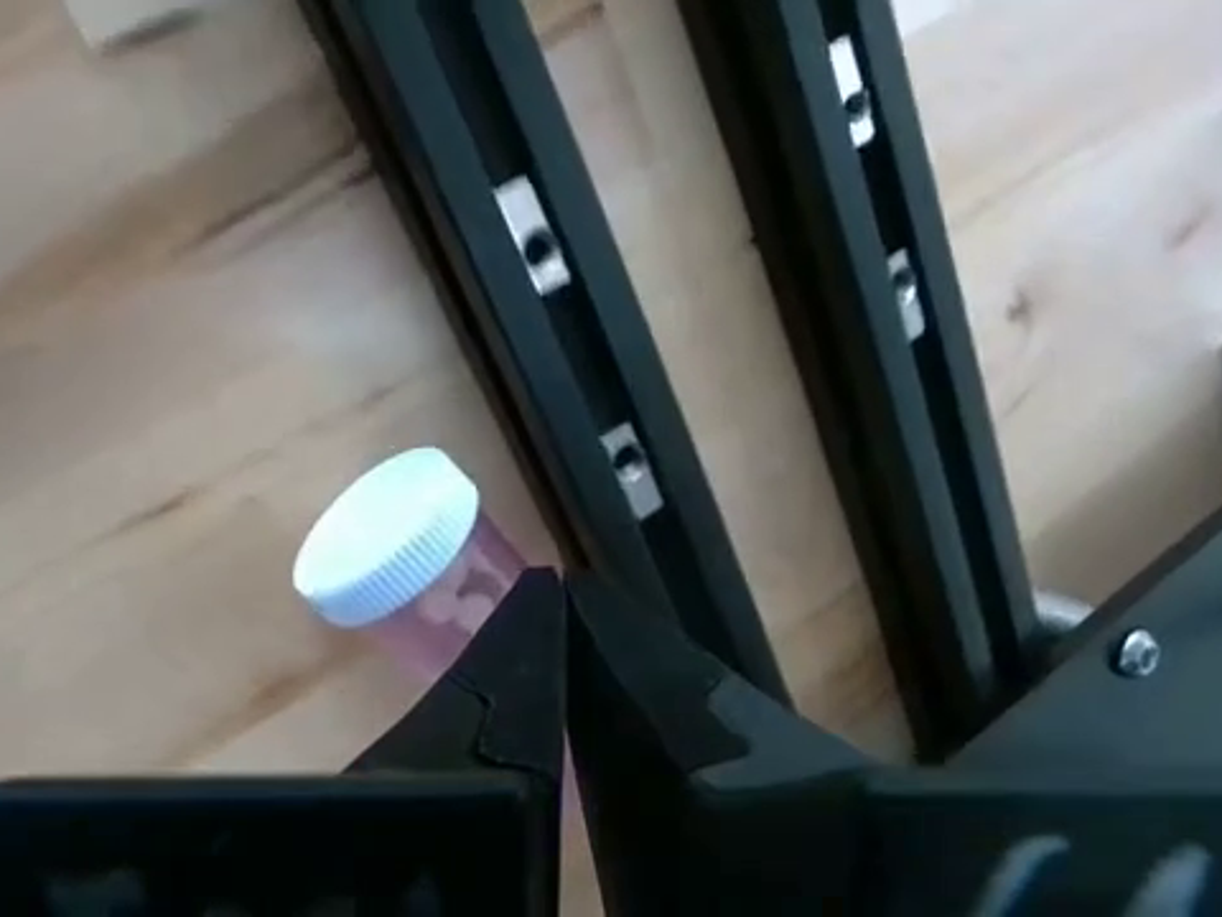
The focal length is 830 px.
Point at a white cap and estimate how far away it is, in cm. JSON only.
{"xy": [388, 536], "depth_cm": 11.5}
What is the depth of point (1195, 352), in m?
0.194
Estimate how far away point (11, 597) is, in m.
0.108
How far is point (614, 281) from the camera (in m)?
0.113
